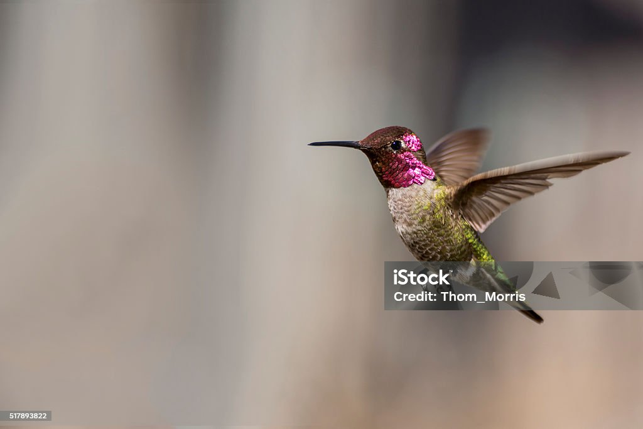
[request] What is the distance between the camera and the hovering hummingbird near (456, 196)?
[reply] 29.2 centimetres
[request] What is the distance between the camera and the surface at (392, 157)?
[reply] 26.8 centimetres
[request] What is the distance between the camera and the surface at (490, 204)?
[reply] 29.9 centimetres
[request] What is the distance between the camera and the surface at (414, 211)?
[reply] 27.7 centimetres
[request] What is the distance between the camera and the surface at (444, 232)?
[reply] 28.6 centimetres
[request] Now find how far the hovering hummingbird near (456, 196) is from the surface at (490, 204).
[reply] 1.5 centimetres
